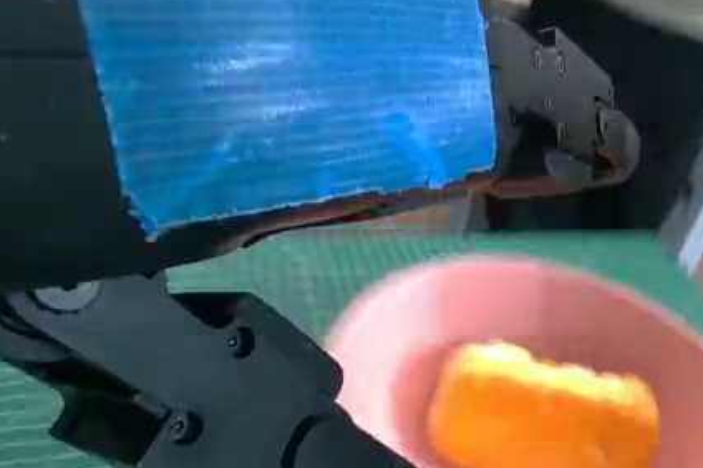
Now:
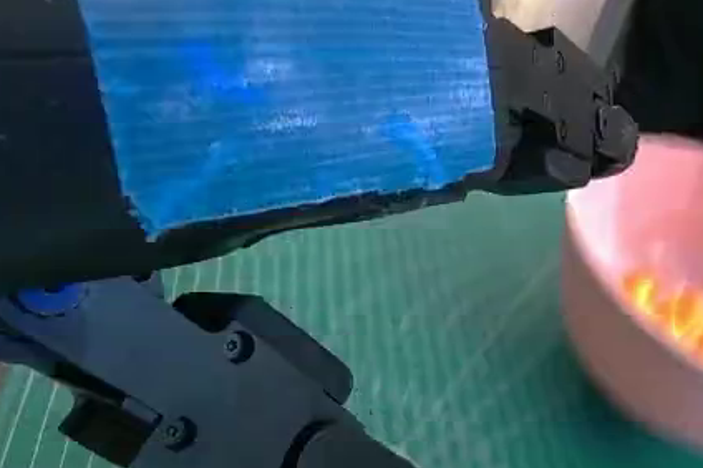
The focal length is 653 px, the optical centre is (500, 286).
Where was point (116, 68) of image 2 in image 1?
on the gripper
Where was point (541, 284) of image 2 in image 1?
hidden
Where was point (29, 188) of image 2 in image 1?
on the gripper
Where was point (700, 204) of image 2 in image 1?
[531, 321]
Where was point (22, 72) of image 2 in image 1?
on the gripper
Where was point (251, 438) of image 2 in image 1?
on the gripper
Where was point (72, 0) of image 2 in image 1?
on the gripper
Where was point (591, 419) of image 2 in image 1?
out of view
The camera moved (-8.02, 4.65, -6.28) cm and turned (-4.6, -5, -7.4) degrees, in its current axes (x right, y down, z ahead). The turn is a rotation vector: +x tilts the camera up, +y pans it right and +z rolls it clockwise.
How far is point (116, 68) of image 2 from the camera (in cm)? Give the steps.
In image 1: it moves with the camera, so can't triangulate
Estimated depth ≈ 5.1 cm
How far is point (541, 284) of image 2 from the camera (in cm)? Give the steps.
In image 1: hidden, so can't triangulate
Estimated depth ≈ 41.6 cm
